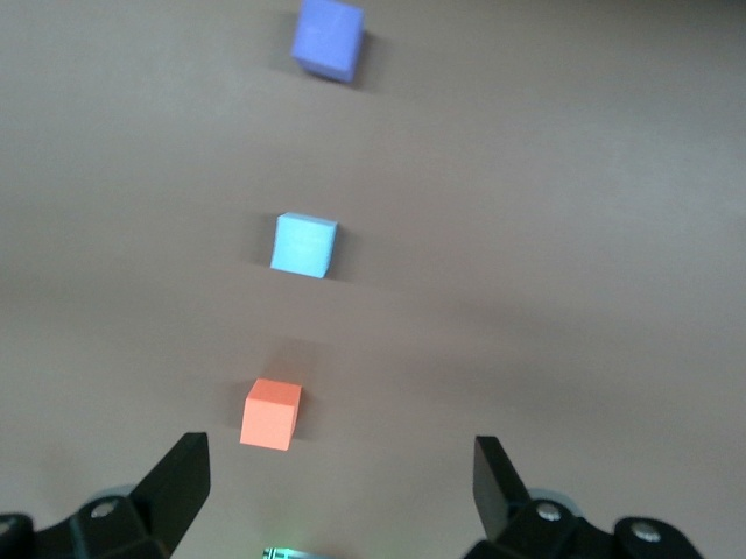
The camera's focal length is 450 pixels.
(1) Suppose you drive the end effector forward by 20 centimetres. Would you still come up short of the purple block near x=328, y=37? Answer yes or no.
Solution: yes
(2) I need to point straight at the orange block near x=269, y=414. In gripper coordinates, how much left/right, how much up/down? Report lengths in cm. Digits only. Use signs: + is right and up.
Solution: -11.7, -14.9
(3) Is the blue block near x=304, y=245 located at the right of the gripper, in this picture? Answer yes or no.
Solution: no
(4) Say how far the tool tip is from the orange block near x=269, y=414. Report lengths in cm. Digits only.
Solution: 42.4
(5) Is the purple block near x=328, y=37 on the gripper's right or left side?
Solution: left
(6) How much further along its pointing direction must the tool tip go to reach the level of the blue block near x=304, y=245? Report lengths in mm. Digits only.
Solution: 351
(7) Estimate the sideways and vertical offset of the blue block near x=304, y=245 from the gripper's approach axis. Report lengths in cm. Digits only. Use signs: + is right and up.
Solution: -6.5, 6.0
